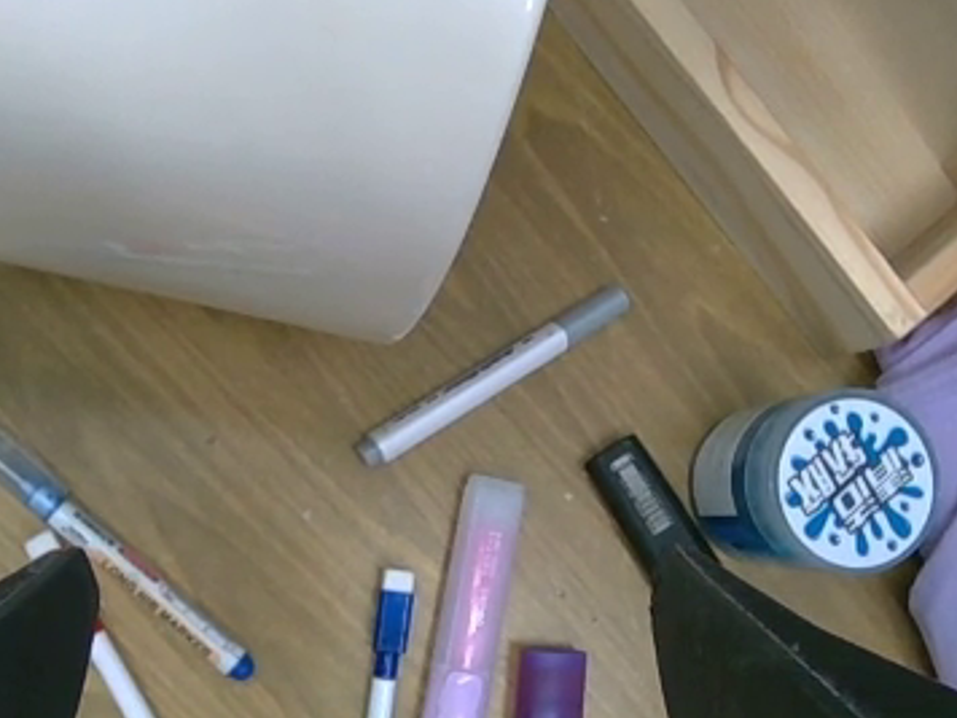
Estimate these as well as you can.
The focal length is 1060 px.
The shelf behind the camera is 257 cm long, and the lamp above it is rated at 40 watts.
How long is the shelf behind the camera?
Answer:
The shelf behind the camera is 257 cm long.
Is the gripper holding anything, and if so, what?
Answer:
No, the gripper doesn't appear to be holding anything; its two dark fingers are spread apart.
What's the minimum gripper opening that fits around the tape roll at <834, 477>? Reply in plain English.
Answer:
The breadth of the tape roll at <834, 477> is about 57 mm.
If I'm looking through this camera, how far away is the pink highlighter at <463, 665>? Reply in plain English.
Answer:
The distance from the camera to the pink highlighter at <463, 665> comes out to 393 mm.
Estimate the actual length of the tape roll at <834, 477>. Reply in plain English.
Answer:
The object referred to as the tape roll at <834, 477> is roughly 86 mm long.
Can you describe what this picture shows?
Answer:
Several pens and markers lie on a brown wood-grain surface with a small round jar, a large white object, part of a wooden box and some purple fabric around them.
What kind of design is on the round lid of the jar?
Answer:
The lid is white with blue splashes and droplets around Korean lettering.
